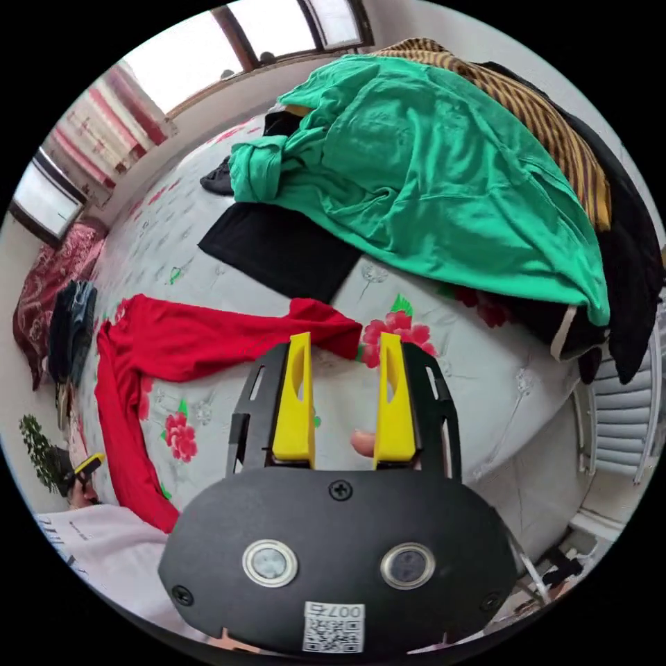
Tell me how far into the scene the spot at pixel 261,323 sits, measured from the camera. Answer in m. 0.231m
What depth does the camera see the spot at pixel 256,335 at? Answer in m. 0.235m
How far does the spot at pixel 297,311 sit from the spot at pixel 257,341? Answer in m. 0.064m
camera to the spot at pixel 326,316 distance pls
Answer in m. 0.221m
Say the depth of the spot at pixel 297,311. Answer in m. 0.224m
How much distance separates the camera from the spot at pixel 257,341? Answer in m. 0.233m
